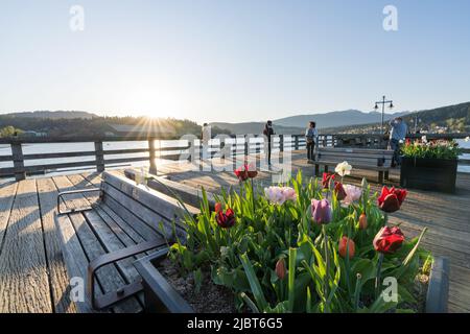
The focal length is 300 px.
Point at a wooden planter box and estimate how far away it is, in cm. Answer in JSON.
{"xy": [179, 305], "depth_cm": 96.5}
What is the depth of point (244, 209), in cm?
137.0
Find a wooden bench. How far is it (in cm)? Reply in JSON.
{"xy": [114, 238], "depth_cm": 180.6}
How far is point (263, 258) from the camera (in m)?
1.128
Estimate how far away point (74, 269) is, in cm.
150.6
